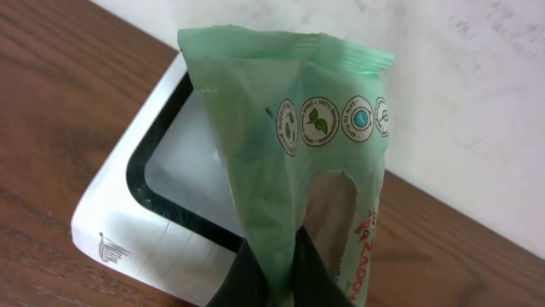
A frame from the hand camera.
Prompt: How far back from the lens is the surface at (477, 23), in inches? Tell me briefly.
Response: The estimated depth of the surface at (477, 23) from the camera is 5.8 in.

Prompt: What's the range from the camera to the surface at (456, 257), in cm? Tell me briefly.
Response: The camera is separated from the surface at (456, 257) by 27.0 cm.

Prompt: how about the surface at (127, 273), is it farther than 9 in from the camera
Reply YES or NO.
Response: NO

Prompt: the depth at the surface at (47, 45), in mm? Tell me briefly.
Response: The z-distance from the camera to the surface at (47, 45) is 178 mm.

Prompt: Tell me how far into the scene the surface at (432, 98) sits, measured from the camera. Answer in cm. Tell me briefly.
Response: From the viewpoint of this photo, the surface at (432, 98) is 19.3 cm away.

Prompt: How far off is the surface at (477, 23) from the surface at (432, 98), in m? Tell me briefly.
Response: The distance from the surface at (432, 98) to the surface at (477, 23) is 0.055 m.

